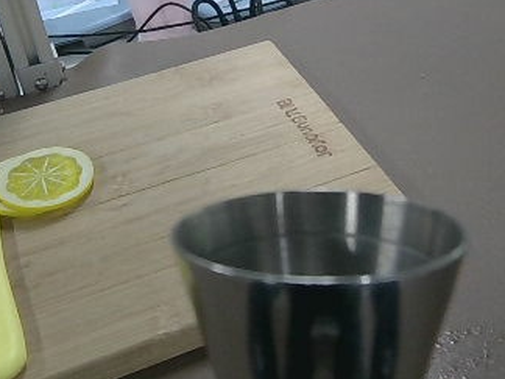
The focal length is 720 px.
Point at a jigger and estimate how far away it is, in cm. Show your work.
Position in the image: (321, 289)
Opposite edges: (201, 330), (437, 330)
Span in pixels = 437 - 201 = 236 px
Actual span ≈ 3.3 cm
Depth = focal length * actual span / span in pixels = 720 * 3.3 / 236 = 10.1 cm
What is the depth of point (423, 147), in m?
0.458
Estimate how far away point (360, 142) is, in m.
0.468
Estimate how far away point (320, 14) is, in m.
0.621
